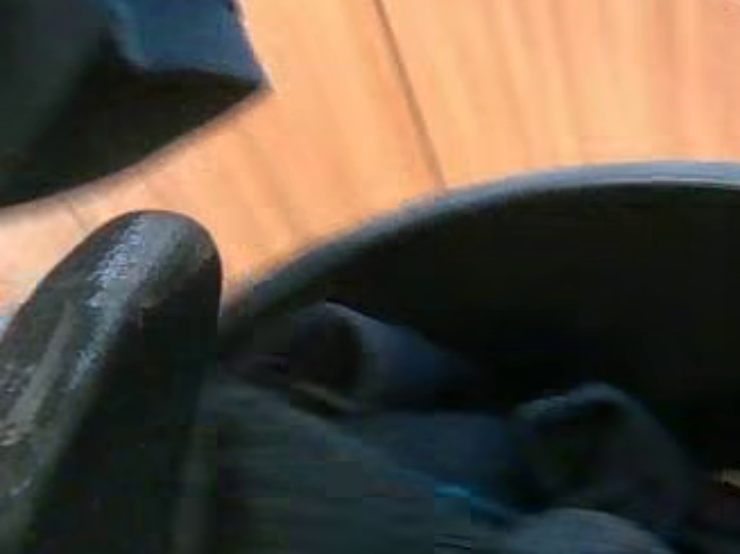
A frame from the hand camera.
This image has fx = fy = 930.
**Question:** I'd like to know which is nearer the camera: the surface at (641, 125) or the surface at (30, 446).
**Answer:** the surface at (30, 446)

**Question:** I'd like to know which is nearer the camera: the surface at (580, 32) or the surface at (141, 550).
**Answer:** the surface at (141, 550)

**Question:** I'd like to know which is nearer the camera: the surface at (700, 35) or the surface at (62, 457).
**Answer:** the surface at (62, 457)

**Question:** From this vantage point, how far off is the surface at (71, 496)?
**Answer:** 67 mm

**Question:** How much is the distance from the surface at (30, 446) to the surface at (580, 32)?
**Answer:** 864 mm

